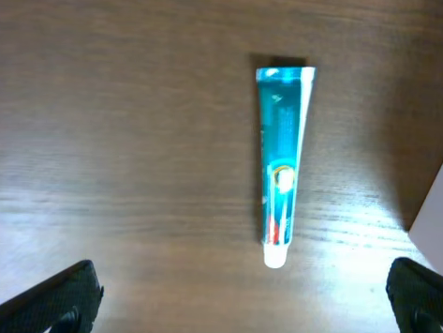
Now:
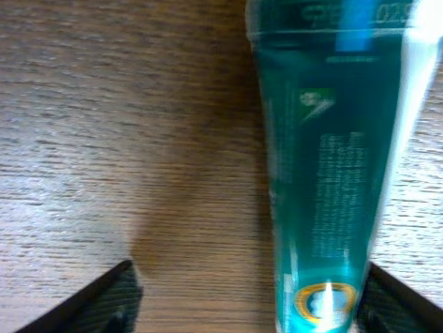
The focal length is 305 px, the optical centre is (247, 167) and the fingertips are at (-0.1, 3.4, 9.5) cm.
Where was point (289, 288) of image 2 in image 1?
[267, 169]
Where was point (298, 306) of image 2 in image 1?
[272, 179]
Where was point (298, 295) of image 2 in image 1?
[272, 174]
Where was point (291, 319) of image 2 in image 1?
[270, 186]
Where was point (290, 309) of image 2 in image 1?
[268, 180]
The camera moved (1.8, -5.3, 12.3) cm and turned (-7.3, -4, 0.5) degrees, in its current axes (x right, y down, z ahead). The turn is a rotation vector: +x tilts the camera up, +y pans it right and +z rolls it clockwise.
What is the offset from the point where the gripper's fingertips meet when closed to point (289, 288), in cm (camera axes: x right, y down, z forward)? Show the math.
In image 1: (267, 169)
Lens distortion: small
Without the rotation = (267, 169) rotated by (7.3, 4, -0.5) degrees = (289, 130)
Shift in y = 130 - 288 = -158 px
Pixels from centre = 130 - 167 = -37 px
Depth = (focal length * move down - pixels from centre * move ahead) / shift = (305 * (-5.3) - (-37) * 12.3) / (-158) = (-1616.5 - (-455.1)) / (-158) = -1161.4 / (-158) = 7.4 cm
Right of the camera = (x - centre x) * depth / focal length = (289 - 247) * 7.4 / 305 = 1.0 cm
Down from the camera = (y - centre y) * depth / focal length = (288 - 167) * 7.4 / 305 = 2.9 cm
Offset = (right, down, depth) - fingertips = (1.0, 2.9, 7.4) - (-0.1, 3.4, 9.5) = (1.1, -0.5, -2.1) cm
If I closed now, would that point be between the fingertips? maybe
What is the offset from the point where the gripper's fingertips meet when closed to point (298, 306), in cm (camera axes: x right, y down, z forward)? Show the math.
In image 1: (272, 179)
Lens distortion: small
Without the rotation = (272, 179) rotated by (7.3, 4, -0.5) degrees = (294, 140)
Shift in y = 140 - 306 = -166 px
Pixels from centre = 140 - 167 = -27 px
Depth = (focal length * move down - pixels from centre * move ahead) / shift = (305 * (-5.3) - (-27) * 12.3) / (-166) = (-1616.5 - (-332.1)) / (-166) = -1284.4 / (-166) = 7.7 cm
Right of the camera = (x - centre x) * depth / focal length = (298 - 247) * 7.7 / 305 = 1.3 cm
Down from the camera = (y - centre y) * depth / focal length = (306 - 167) * 7.7 / 305 = 3.5 cm
Offset = (right, down, depth) - fingertips = (1.3, 3.5, 7.7) - (-0.1, 3.4, 9.5) = (1.4, 0.1, -1.8) cm
If I closed now, would that point be between the fingertips? yes
